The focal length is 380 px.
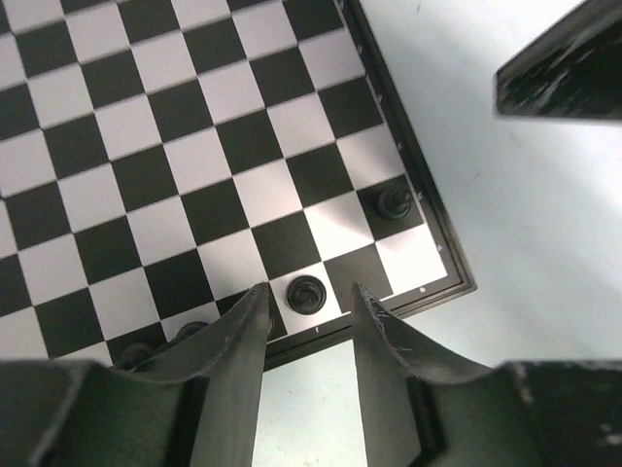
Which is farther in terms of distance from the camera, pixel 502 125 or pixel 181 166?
pixel 502 125

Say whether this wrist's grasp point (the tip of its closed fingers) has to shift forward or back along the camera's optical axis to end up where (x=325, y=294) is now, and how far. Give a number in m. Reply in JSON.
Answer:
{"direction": "forward", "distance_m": 0.084}

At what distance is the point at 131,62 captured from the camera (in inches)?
9.84

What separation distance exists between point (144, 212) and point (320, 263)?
11.6cm

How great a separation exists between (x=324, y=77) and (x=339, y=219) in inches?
3.78

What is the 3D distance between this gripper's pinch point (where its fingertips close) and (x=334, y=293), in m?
0.091

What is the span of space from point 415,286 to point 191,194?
0.153 metres

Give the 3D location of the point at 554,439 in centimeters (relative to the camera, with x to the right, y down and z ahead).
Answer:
(1.9, 1.6, 3.0)

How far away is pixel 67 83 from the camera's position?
0.248 m

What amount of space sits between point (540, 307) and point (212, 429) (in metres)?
0.260

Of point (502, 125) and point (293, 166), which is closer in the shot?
point (293, 166)

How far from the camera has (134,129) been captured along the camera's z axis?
24.5 cm

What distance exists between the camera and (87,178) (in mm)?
241

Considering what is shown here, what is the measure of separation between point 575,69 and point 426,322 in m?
0.199

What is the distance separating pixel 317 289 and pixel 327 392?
0.073m

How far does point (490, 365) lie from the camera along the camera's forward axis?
0.255 m

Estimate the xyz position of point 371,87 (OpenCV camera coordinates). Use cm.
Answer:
(3.8, -10.0, 25.3)

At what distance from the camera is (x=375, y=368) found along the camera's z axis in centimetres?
7.8

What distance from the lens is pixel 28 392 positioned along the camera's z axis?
3.3 centimetres

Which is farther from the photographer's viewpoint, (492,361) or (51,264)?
(492,361)

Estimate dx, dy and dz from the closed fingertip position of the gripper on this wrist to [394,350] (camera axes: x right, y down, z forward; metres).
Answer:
(0.019, 0.007, -0.068)

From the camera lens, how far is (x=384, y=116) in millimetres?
251

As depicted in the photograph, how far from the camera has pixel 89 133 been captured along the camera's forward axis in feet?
0.800

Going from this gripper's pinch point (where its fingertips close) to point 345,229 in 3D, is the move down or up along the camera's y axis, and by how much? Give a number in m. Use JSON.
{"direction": "up", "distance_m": 0.022}

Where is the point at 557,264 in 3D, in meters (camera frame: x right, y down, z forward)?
(0.170, 0.019, 0.263)
